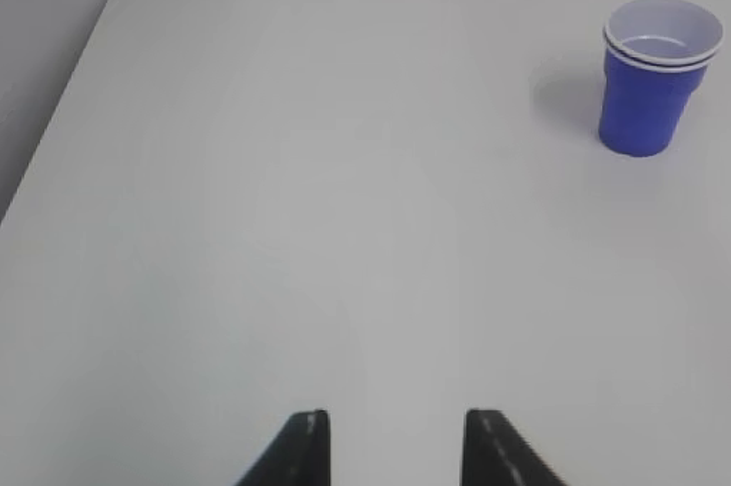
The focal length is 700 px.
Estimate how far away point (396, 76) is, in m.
0.571
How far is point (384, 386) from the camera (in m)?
0.394
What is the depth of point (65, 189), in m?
0.506
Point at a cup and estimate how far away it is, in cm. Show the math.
Location: (663, 42)
Endpoints: (606, 52), (689, 95)
Size in the image = sqrt((689 - 606)**2 + (95 - 52)**2) = 93 px
Real size ~ 6.0 cm
Depth = focal length * real size / size in the image = 700 * 6.0 / 93 = 45.2 cm
